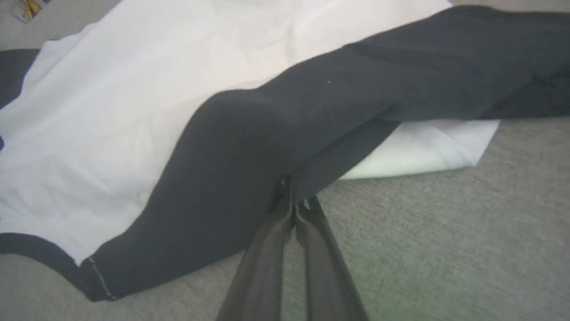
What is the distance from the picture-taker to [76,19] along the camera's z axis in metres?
0.238
